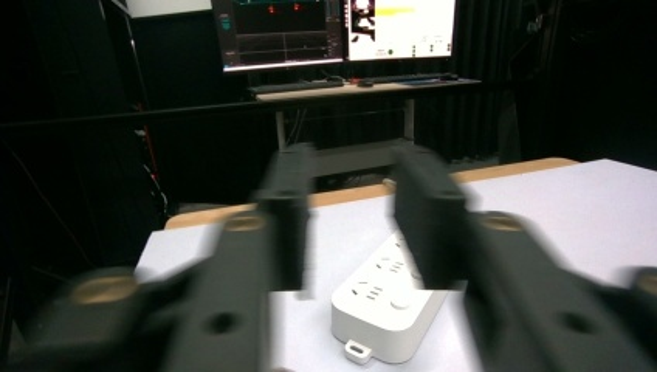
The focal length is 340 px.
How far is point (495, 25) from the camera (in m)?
2.394
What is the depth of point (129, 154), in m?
1.358
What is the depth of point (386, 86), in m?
1.598
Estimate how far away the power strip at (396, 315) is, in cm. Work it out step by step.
Actual span: about 7.5 cm
Edges: (354, 273), (421, 340)
Span in pixels = sqrt((421 - 354)^2 + (340 - 273)^2) = 95 px
Distance from the camera = focal length * actual span / span in pixels = 340 * 7.5 / 95 = 26.8 cm
